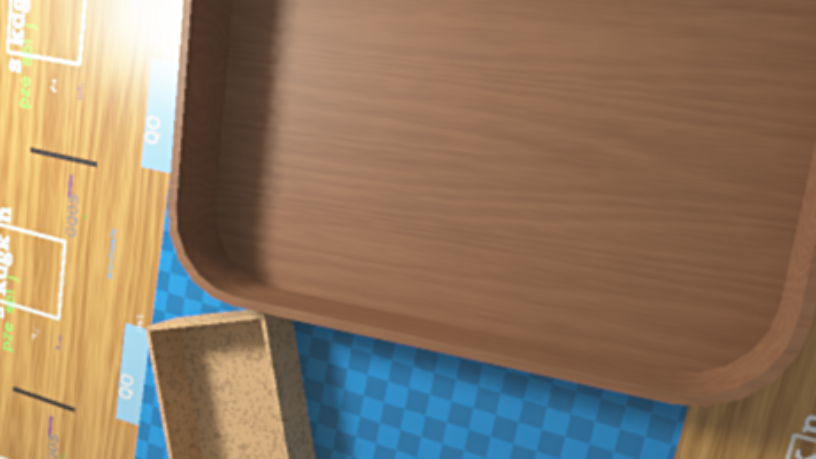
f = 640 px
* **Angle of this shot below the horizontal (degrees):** 70
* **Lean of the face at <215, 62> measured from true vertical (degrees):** 0
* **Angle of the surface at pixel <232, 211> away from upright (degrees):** 90
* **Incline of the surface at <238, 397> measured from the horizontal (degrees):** 0
